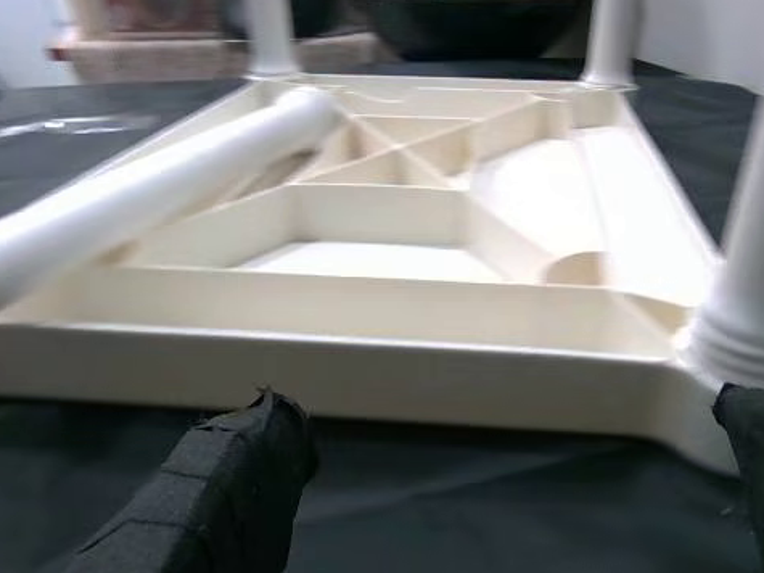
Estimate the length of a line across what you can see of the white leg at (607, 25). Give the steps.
Real size ≈ 4.1 cm
Edges: (590, 24), (637, 29)
Size in pixels = √((637 − 590)² + (29 − 24)²) = 47 px
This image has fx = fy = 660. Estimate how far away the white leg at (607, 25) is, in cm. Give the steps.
Distance from the camera = focal length × real size / size in pixels = 660 × 4.1 / 47 = 57.6 cm
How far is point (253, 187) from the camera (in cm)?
37.7
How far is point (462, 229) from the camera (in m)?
0.342
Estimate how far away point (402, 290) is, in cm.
23.7
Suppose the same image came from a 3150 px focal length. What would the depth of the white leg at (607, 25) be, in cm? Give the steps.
Distance from the camera = focal length × real size / size in pixels = 3150 × 4.1 / 47 = 274.8 cm
